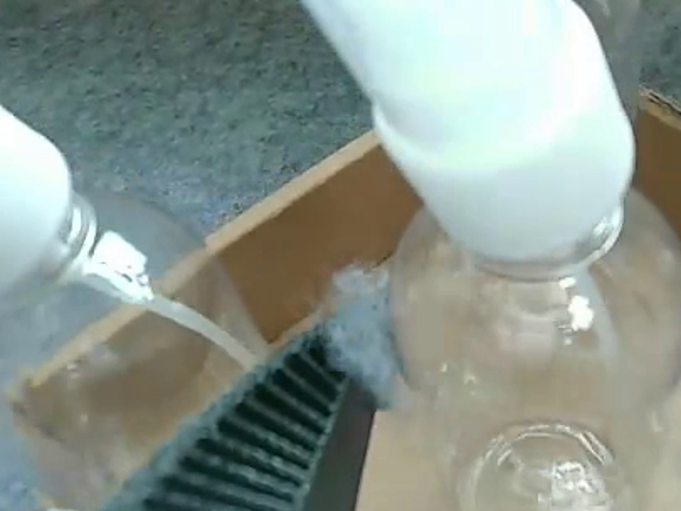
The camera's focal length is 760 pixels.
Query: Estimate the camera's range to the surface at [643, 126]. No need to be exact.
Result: 18cm
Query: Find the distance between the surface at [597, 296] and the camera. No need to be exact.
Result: 9cm
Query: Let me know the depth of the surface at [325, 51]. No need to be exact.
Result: 28cm
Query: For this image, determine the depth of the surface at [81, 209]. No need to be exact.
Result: 10cm
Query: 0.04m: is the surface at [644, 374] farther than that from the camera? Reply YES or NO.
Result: YES
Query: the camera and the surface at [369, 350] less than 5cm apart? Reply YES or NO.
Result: NO
